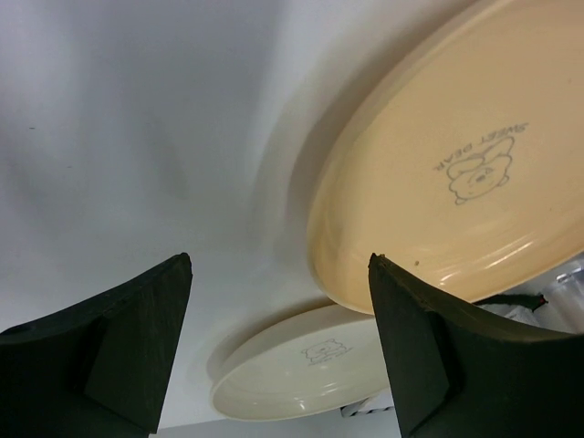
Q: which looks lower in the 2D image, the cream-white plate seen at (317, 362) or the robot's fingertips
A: the cream-white plate seen at (317, 362)
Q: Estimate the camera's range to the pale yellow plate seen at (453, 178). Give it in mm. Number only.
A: 179
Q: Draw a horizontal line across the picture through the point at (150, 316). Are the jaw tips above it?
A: yes
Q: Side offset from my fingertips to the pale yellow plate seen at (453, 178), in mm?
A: right by 86
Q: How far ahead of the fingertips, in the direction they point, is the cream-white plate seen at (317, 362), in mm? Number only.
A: 25
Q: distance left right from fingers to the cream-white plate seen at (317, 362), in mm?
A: right by 26
